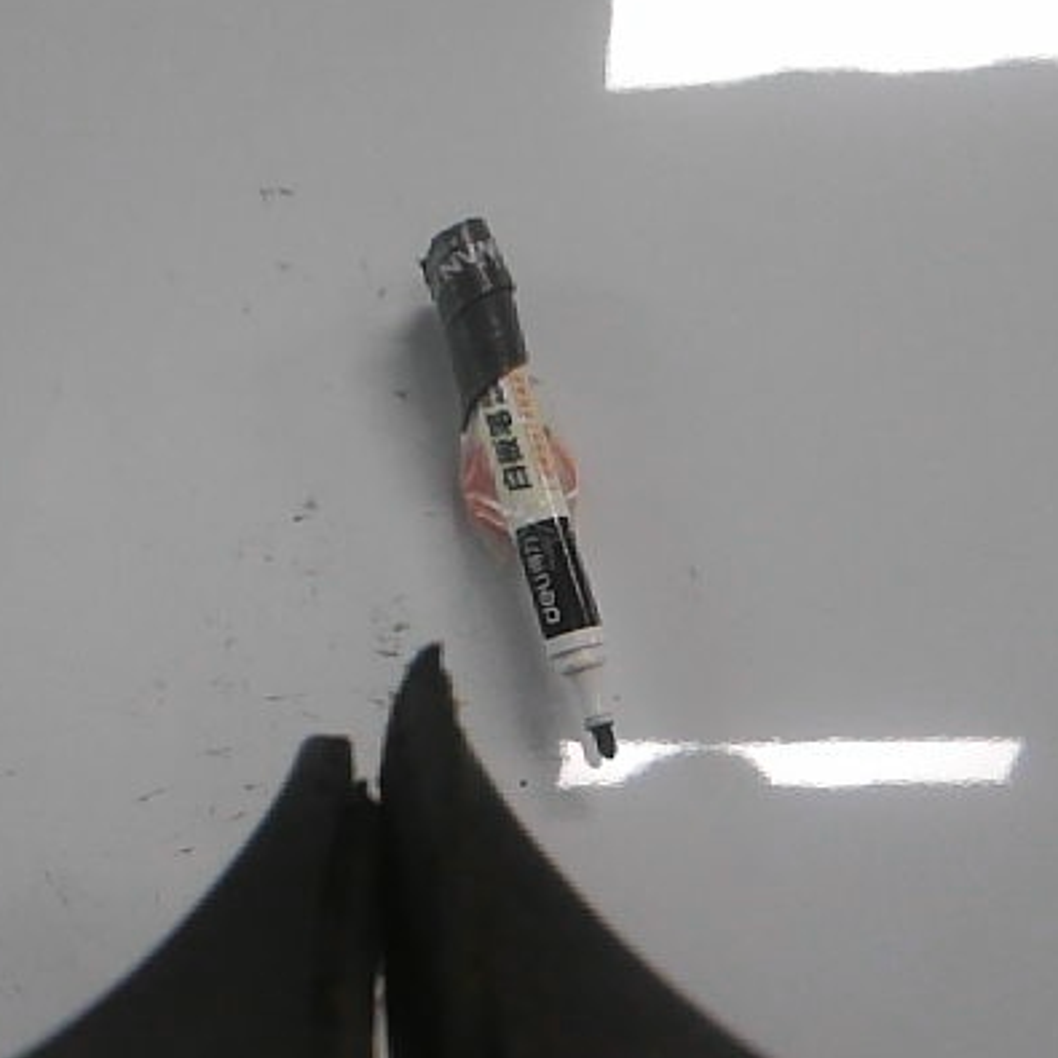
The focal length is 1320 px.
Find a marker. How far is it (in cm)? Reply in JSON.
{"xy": [515, 467], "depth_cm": 32.1}
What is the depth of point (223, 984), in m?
0.075
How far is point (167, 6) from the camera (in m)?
0.383
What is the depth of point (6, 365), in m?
0.361
